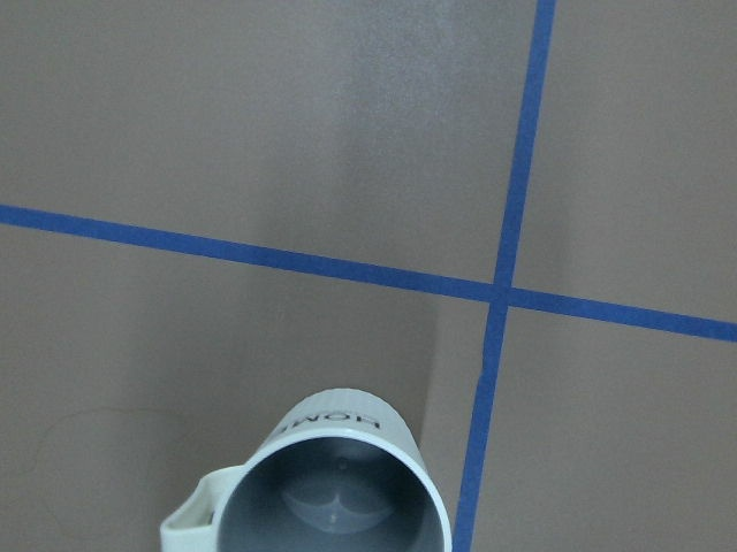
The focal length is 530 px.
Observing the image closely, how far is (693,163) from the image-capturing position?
287mm

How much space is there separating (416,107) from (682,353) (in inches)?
7.63

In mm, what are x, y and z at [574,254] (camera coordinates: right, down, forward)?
(109, -10, 285)

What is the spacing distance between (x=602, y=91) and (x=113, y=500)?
341 mm

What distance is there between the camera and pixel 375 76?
0.946 feet

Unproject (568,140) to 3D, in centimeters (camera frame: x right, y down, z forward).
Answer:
(10.7, -7.2, 28.7)

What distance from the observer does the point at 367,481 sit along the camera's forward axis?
0.903 feet

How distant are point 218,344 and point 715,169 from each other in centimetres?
28.3

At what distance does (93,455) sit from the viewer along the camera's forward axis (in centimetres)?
28.1

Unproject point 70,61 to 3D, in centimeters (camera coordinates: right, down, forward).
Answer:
(-16.3, -11.6, 28.9)

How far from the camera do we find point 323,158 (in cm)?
28.7

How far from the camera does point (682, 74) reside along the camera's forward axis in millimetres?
288

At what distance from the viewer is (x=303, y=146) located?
28.7cm

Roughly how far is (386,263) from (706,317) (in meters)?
0.17

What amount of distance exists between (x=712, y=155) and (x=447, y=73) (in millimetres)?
150

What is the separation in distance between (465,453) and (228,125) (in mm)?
217

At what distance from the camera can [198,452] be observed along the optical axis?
28.2 cm

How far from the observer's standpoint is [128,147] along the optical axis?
11.30 inches
